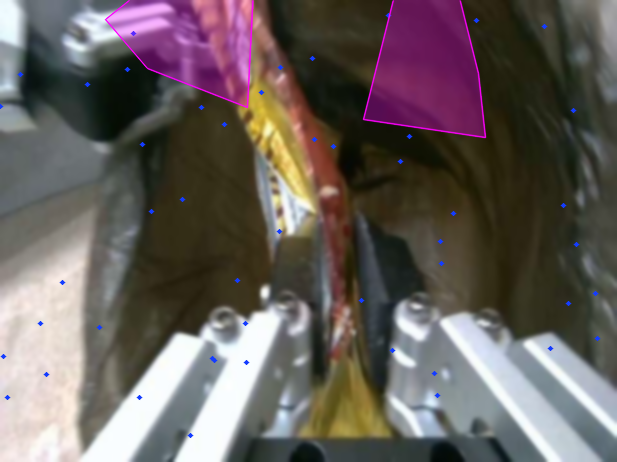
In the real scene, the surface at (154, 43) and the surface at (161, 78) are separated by 15 millimetres, point to point.
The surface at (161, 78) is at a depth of 178 millimetres.
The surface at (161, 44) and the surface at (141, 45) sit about 15 millimetres from each other.
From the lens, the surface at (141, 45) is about 160 millimetres away.
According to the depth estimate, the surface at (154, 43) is 169 millimetres from the camera.
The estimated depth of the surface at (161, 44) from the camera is 174 millimetres.
